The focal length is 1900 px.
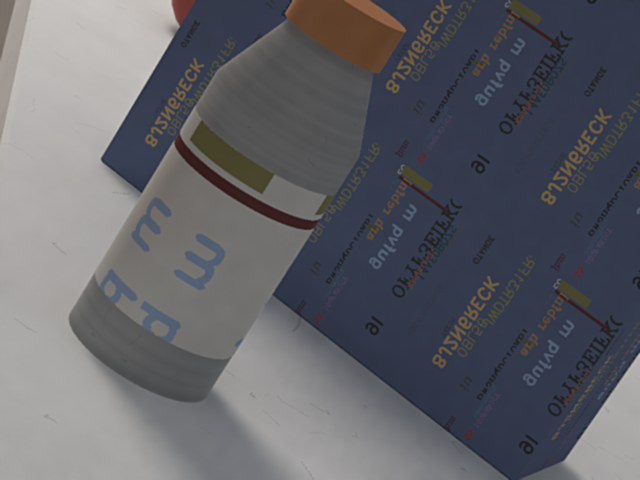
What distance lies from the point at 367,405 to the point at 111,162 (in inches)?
5.54

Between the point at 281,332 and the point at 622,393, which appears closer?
the point at 281,332

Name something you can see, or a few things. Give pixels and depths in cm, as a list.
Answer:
- bottle (235, 199): 49.9 cm

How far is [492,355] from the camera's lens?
2.050 feet

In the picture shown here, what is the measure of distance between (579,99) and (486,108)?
3.2cm

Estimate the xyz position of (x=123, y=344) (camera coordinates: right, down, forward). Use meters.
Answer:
(-0.053, 0.028, 0.511)

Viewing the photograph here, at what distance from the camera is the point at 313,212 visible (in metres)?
0.509

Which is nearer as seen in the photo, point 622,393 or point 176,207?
point 176,207

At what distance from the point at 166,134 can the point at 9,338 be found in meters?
0.193

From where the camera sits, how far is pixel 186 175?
1.652ft

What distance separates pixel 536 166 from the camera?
618 millimetres

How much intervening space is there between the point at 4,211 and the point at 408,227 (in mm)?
139

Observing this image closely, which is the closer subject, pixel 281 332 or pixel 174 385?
pixel 174 385

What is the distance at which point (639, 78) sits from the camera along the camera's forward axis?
0.604 m

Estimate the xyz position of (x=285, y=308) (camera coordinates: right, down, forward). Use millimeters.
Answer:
(-12, 24, 652)

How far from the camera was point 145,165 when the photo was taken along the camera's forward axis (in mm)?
675

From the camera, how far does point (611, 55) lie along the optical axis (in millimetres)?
608

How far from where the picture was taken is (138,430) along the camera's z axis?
486mm
